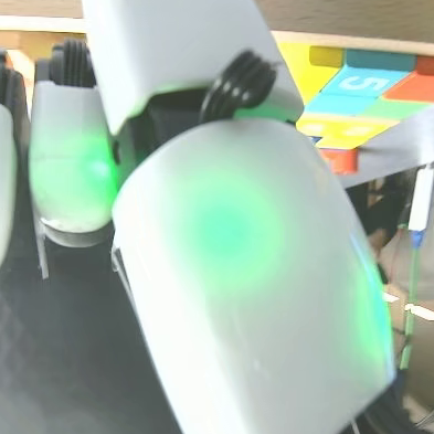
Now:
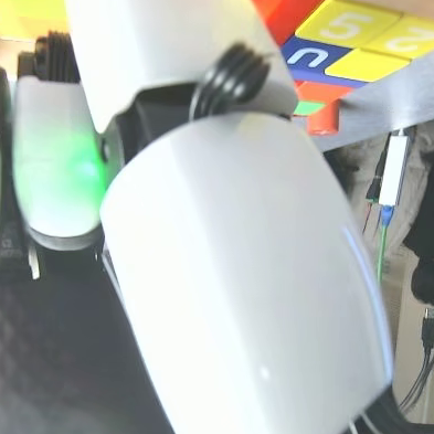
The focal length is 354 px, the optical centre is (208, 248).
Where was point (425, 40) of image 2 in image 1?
[366, 129]
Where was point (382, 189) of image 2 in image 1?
[411, 215]
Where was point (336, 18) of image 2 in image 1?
[305, 125]
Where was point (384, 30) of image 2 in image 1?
[337, 127]
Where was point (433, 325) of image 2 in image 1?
out of view
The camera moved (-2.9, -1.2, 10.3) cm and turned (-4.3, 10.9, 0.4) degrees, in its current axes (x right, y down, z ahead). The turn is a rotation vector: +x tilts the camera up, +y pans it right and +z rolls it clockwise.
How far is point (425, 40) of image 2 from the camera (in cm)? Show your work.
Same point in image 1: (366, 129)
Lens distortion: too large to triangulate
Estimated depth: about 13.7 cm
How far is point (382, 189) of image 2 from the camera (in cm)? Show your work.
Same point in image 1: (411, 215)
Lens distortion: too large to triangulate
Estimated depth: about 46.4 cm
